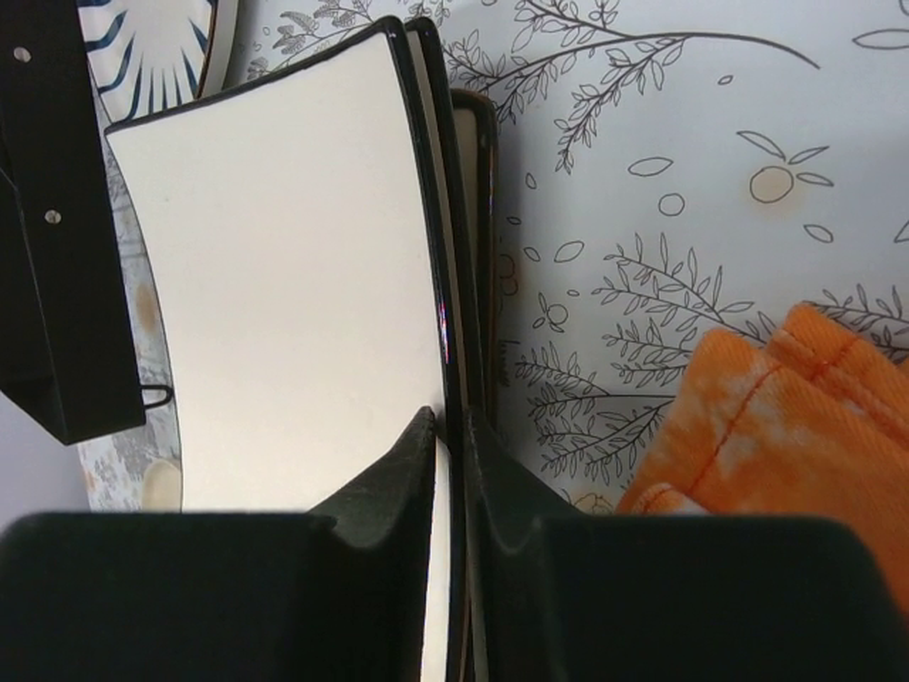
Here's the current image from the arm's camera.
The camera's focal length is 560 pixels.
How far to the side of the end effector does the blue-and-cream plate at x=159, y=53 lie? Roughly is fine.
Left by 16 cm
Find the distance between the blue-and-cream plate and the camera. Roughly is fine.
30 cm
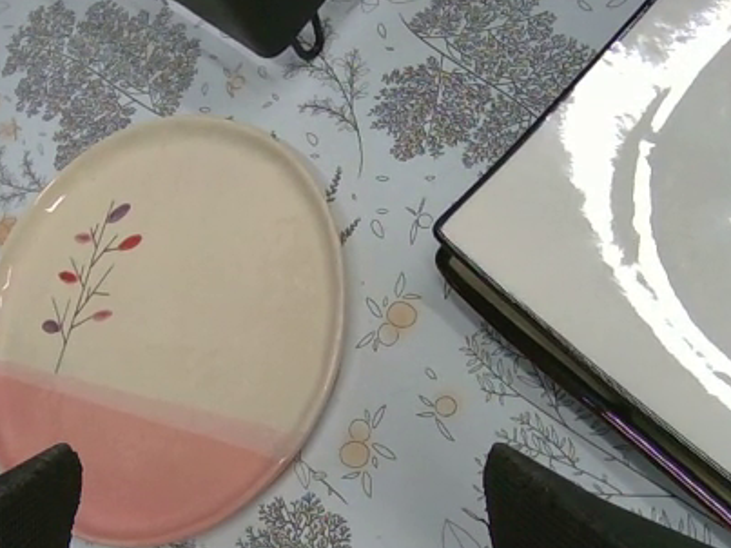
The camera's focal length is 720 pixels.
How far to the side of the end effector does the round cream plate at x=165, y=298 lie? Roughly is fine.
Left by 6 cm
Find the distance between the round cream plate and the camera. Roughly is fine.
35 cm
